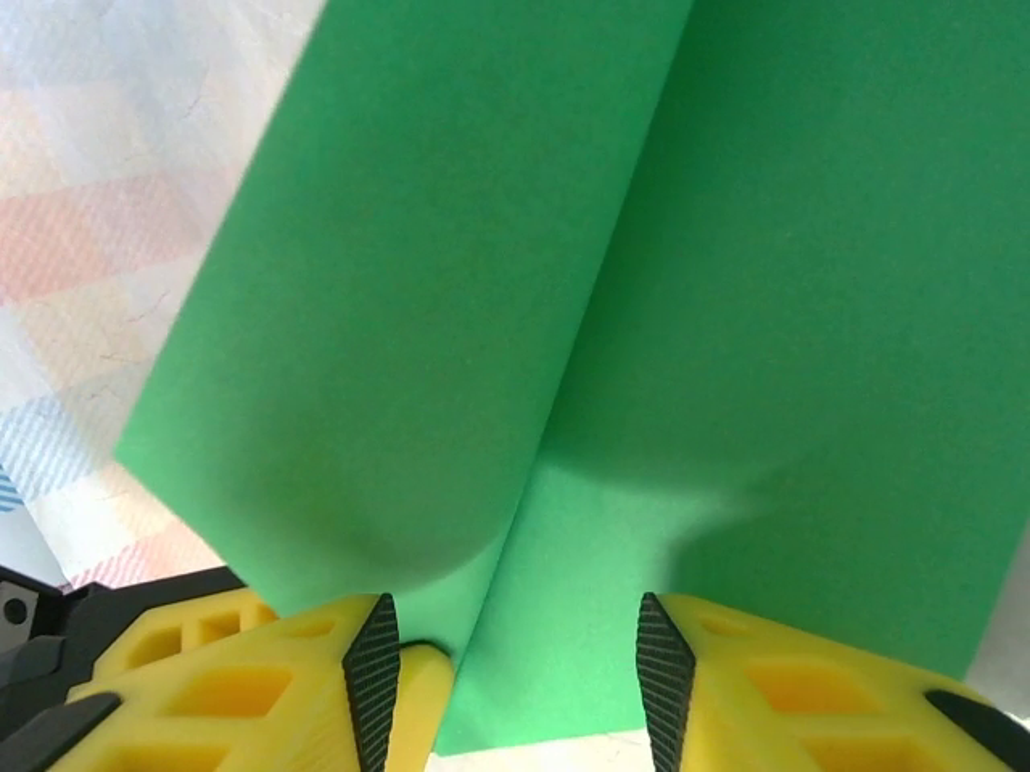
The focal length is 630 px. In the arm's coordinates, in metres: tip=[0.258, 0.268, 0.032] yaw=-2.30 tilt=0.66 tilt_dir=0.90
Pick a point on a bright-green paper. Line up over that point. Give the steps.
Bright-green paper: at (789, 425)
Going straight down, the gripper lands at: (591, 548)
Error right in the picture ≈ 0.025 m
Error up in the picture ≈ 0.033 m
Picture right, in the arm's axes = (cos(yaw), sin(yaw)) = (cos(-2.30), sin(-2.30)) = (-0.666, -0.746)
Picture up, in the arm's axes = (-sin(yaw), cos(yaw)) = (0.746, -0.666)
Move = error right * picture right + error up * picture up = 0.025 * (-0.666, -0.746) + 0.033 * (0.746, -0.666) = (0.008, -0.041) m
Target = tip + move = (0.258, 0.268) + (0.008, -0.041) = (0.266, 0.227) m
Distance to move = sqrt(0.008^2 + (-0.041)^2) = 0.042 m
Already lined up (within 0.02 m)? 0.042 >= 0.02, so no
